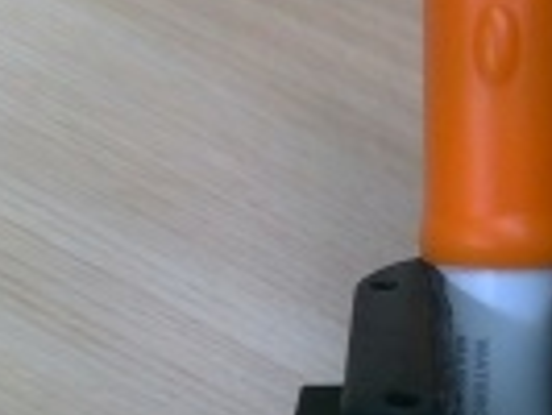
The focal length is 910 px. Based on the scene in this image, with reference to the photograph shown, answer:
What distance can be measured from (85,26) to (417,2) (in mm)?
57

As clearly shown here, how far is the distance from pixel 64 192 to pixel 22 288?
1.8 cm

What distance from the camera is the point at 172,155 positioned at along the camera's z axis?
15.9 cm

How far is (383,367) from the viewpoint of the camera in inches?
3.20

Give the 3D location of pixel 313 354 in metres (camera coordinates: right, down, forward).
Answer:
(0.007, 0.025, 0.153)

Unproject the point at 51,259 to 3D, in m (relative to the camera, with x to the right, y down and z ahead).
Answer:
(-0.038, 0.009, 0.163)

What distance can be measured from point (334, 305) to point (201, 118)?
0.127 feet

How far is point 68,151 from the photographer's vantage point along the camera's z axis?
163 millimetres

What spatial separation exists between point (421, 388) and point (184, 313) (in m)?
0.086

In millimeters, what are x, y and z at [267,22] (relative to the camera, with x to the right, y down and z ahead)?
(-1, -31, 155)

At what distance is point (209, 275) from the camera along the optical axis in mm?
157

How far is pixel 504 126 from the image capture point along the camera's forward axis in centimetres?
9.1

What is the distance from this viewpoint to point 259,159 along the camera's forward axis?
0.155m

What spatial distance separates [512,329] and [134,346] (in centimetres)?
8.4

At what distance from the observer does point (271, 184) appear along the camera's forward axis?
0.155 m

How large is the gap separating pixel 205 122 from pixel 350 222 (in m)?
0.030

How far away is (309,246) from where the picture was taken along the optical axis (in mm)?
153

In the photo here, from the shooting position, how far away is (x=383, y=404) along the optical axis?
75mm
